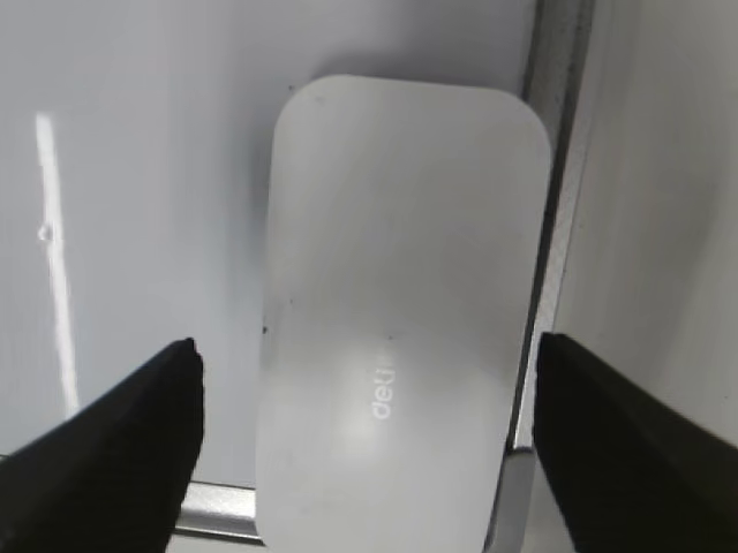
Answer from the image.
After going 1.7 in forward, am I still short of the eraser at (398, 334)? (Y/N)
N

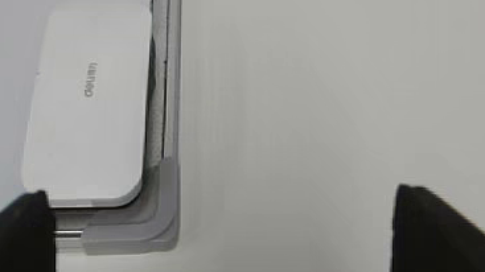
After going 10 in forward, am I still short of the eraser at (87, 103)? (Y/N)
N

